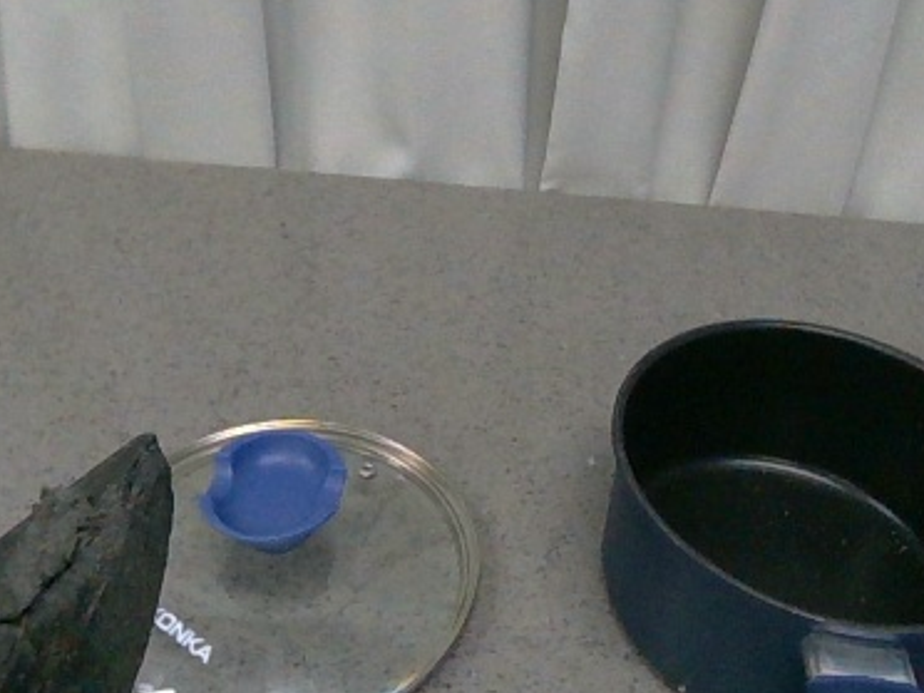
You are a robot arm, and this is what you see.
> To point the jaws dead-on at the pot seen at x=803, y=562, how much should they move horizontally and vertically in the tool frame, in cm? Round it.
13 cm right, 26 cm down
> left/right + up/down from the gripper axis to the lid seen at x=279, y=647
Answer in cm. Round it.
9 cm left, 25 cm down
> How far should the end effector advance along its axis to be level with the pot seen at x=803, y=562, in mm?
244 mm
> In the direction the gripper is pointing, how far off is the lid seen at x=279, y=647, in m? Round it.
0.19 m
